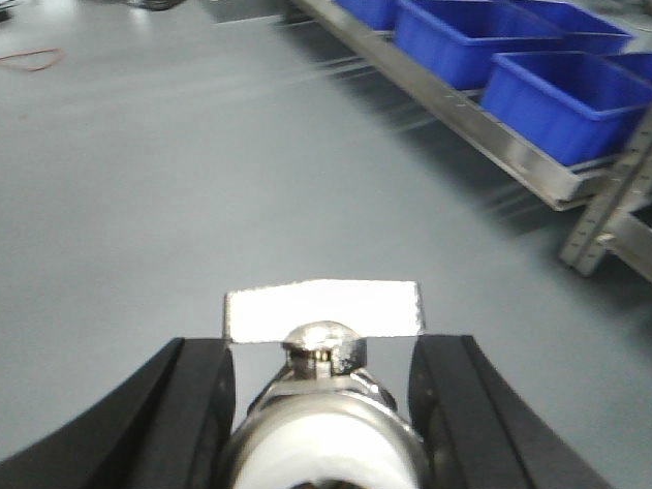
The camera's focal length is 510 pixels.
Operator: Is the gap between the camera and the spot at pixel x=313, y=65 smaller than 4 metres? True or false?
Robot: True.
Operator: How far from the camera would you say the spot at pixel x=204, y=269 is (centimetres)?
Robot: Roughly 147.1 centimetres from the viewpoint.
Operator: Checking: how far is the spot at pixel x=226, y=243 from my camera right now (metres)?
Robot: The depth is 1.545 metres.
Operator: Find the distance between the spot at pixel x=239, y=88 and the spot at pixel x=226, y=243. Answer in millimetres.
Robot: I get 938 millimetres.
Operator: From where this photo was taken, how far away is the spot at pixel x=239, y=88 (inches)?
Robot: Roughly 86.2 inches from the viewpoint.
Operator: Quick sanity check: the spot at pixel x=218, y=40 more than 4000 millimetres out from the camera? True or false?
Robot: False.
